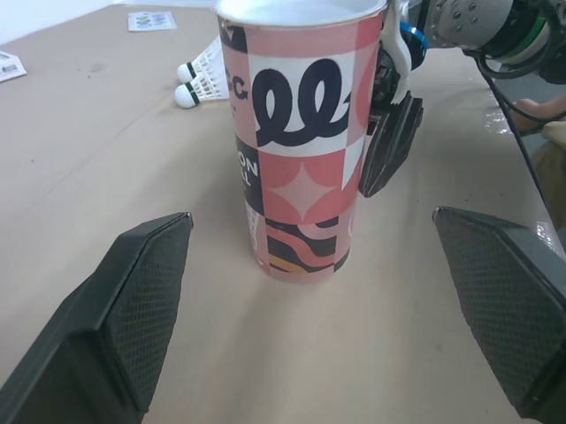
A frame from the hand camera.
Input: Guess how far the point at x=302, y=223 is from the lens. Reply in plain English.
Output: 0.174 m.
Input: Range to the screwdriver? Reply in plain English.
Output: I don't see a screwdriver.
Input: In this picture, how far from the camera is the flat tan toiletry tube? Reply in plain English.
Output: I can't see the flat tan toiletry tube here.
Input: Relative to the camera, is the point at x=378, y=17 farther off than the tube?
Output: no
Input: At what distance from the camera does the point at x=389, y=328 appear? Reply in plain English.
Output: 0.186 m or so.
